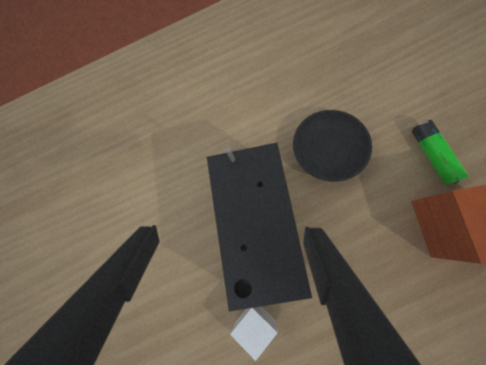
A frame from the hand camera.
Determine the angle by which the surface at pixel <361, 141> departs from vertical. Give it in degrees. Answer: roughly 44 degrees
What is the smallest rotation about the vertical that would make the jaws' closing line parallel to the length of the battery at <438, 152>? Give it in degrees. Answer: roughly 69 degrees
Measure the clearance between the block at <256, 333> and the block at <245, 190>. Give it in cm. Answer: roughly 1.1 centimetres
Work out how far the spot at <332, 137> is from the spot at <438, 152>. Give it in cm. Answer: roughly 10.6 centimetres
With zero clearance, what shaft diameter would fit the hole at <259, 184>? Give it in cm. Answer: roughly 0.5 centimetres
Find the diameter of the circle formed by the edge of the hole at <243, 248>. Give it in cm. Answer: roughly 0.6 centimetres
